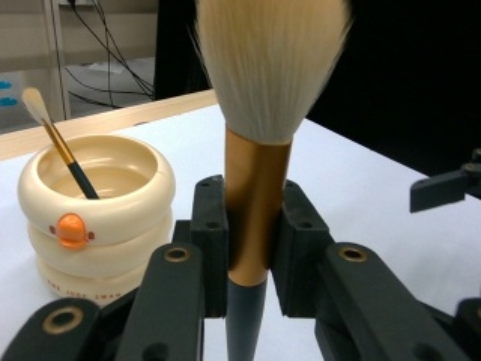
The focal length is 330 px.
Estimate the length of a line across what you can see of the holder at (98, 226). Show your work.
Actual size ≈ 9.9 cm
Opposite edges: (29, 238), (173, 195)
Size in the image = sqrt((173 - 29)^2 + (238 - 195)^2) = 150 px
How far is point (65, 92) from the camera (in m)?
1.575
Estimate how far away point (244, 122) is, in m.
0.075
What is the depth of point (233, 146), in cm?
8.0
